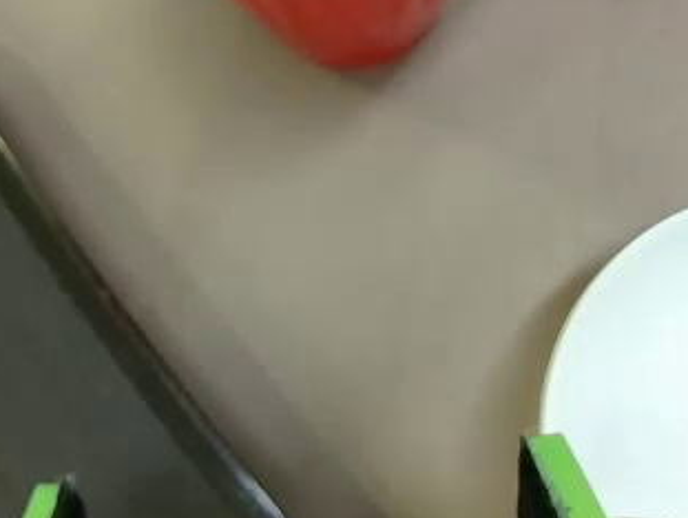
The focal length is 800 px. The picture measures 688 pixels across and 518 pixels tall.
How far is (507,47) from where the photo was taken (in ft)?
0.836

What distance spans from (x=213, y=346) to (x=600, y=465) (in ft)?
0.390

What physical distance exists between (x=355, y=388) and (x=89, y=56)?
0.136m

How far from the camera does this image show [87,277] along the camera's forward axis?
21.7 cm

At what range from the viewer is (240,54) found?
24.9 cm

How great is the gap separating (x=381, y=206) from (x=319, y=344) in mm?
46

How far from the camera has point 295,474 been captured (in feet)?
0.781

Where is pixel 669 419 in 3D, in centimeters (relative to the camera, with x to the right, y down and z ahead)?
(9.4, 4.8, 21.8)

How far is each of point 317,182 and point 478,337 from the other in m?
0.069

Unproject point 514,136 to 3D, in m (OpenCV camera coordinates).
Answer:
(0.055, -0.038, 0.252)

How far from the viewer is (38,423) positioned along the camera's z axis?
0.229 m

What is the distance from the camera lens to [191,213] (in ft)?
0.800

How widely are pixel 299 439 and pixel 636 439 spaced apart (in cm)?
9.9

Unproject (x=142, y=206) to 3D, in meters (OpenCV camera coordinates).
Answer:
(-0.062, -0.016, 0.243)

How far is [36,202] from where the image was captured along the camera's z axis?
216 millimetres

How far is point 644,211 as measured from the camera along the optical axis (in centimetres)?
25.2

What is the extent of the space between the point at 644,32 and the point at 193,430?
197 mm

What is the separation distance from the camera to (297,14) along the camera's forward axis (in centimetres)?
19.1
